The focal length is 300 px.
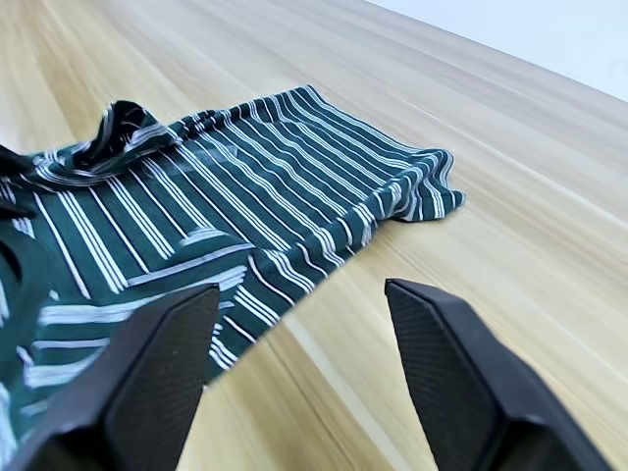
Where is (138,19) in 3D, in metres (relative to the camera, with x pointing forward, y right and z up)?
(0.489, -0.289, 0.388)

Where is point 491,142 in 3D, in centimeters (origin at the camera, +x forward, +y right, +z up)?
(32.8, 19.5, 12.2)

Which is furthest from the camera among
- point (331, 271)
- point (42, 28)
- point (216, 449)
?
point (42, 28)

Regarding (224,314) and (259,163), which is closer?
(224,314)

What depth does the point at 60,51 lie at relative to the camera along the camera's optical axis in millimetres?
395

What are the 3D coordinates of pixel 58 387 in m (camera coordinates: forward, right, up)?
(0.144, -0.124, -0.065)

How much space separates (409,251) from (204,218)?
0.157 m

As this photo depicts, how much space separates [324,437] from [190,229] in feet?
0.523

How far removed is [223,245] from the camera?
206 millimetres

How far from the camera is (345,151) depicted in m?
0.293

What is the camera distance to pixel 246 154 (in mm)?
278

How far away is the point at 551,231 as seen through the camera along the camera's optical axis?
9.82 inches

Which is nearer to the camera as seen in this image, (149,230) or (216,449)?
(216,449)

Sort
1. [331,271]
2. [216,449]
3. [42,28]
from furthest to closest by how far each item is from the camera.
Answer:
[42,28]
[331,271]
[216,449]

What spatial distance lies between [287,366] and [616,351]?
20.7 centimetres

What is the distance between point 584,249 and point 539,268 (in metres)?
0.055

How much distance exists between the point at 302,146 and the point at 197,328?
247mm

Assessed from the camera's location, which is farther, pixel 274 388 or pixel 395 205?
pixel 395 205

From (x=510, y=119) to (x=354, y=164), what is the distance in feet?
0.771

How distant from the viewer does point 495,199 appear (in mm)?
269

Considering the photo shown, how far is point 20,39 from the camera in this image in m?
0.410

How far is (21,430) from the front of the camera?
0.133 metres

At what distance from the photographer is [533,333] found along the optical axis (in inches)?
7.50
